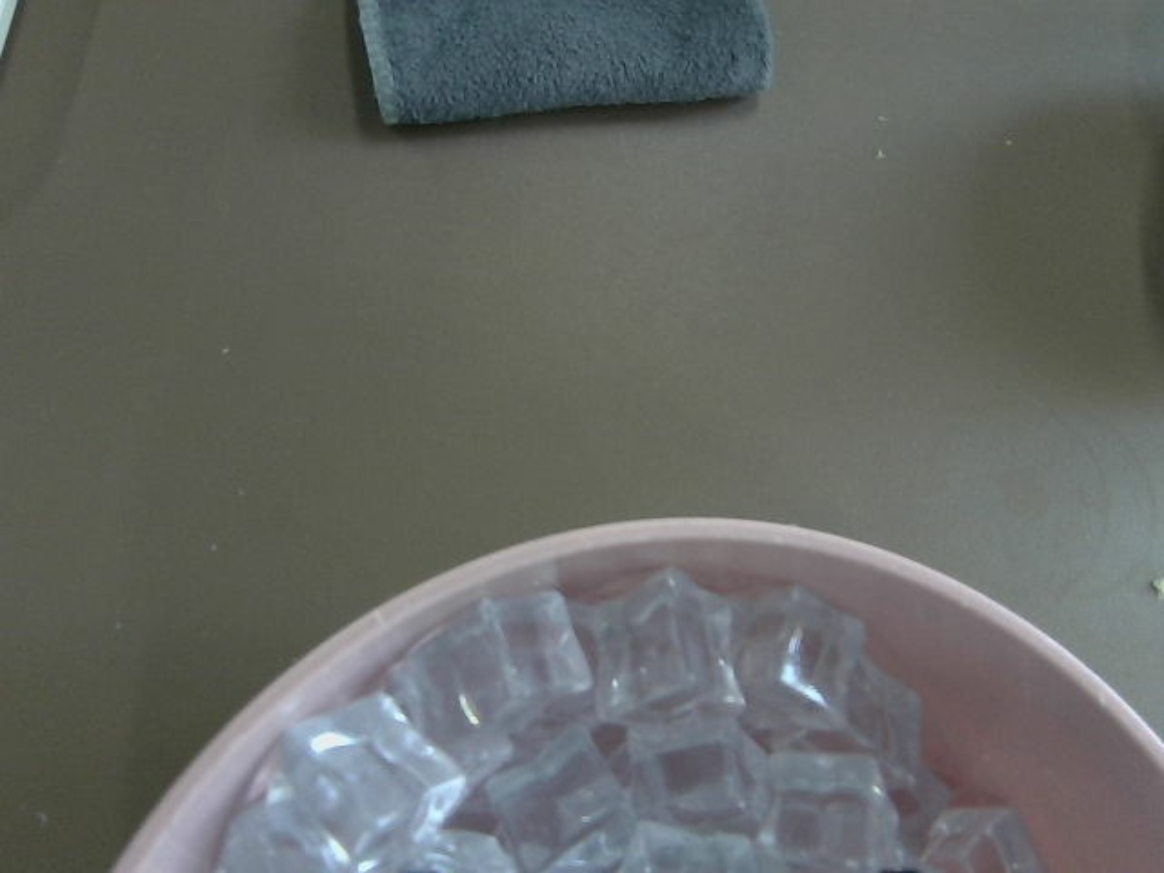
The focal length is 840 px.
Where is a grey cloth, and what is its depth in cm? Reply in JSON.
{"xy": [566, 55], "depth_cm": 25.1}
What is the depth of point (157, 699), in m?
0.214
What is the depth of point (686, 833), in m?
0.165
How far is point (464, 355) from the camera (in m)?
0.243
